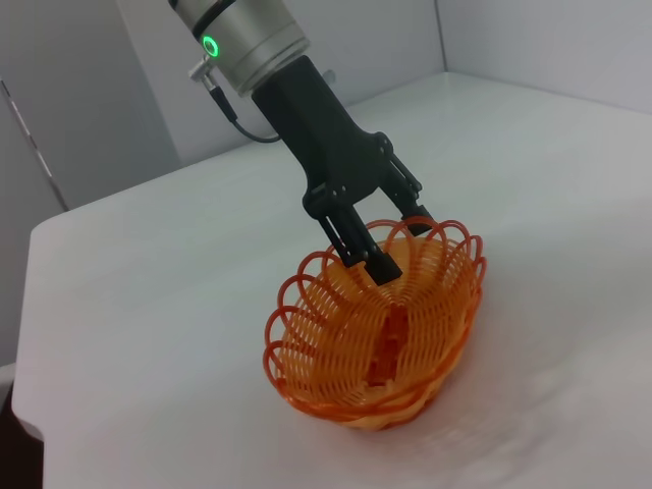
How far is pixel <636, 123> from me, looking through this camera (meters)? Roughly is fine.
approx. 0.53 meters
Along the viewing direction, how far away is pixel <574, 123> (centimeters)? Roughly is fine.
approx. 57 centimeters
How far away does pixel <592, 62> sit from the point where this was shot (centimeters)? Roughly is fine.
approx. 59 centimeters
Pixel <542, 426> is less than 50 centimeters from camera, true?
yes
